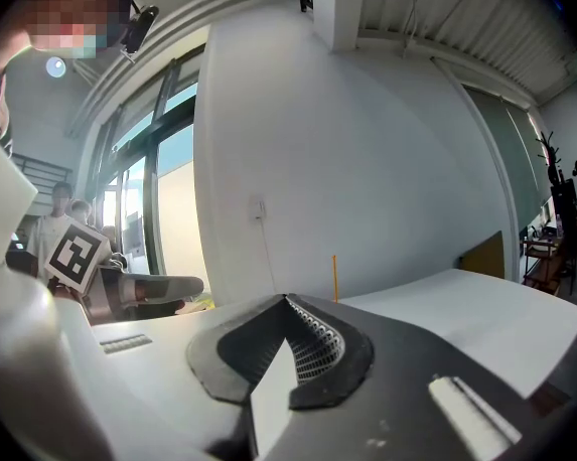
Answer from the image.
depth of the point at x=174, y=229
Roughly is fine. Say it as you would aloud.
Forty-nine inches.
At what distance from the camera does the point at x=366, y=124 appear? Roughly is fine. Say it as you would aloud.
Twenty-eight inches.
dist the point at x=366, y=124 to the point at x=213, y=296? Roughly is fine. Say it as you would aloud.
Fifty-two inches.
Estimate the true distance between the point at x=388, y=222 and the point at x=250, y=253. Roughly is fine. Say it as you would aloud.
Twenty-nine inches.
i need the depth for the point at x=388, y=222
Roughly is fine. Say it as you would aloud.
Twenty-seven inches.
